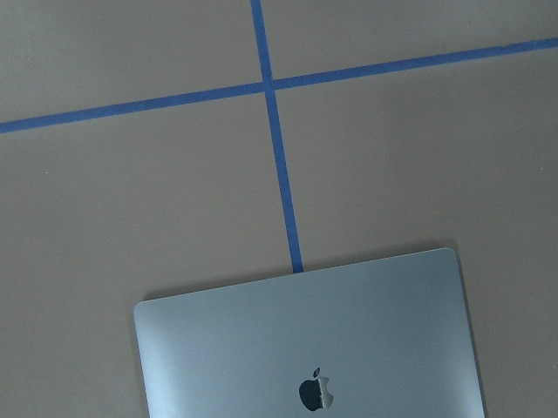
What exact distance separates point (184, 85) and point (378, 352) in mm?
319

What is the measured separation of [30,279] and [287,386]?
0.873 ft

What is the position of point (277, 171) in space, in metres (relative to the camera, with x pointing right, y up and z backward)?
(-0.001, 0.039, -0.396)

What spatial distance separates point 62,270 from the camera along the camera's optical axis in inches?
15.33

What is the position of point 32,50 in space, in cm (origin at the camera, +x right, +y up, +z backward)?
(-24.2, 15.8, -39.5)

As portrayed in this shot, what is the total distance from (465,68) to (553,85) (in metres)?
0.091

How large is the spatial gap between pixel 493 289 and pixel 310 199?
20.0 centimetres

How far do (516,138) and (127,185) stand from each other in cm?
38.6

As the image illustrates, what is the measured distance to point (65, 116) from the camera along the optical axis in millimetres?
394

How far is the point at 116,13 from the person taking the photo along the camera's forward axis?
398mm

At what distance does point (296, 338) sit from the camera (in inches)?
15.12

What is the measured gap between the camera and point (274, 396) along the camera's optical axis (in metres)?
0.382

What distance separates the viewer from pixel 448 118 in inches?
15.76

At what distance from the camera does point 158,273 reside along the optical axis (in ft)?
1.282

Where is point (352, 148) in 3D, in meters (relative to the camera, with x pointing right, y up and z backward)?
(0.072, 0.061, -0.398)

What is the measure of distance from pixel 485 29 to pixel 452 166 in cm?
14.3

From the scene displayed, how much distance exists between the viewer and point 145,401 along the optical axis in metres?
0.386

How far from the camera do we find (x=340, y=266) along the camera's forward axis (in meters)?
0.388
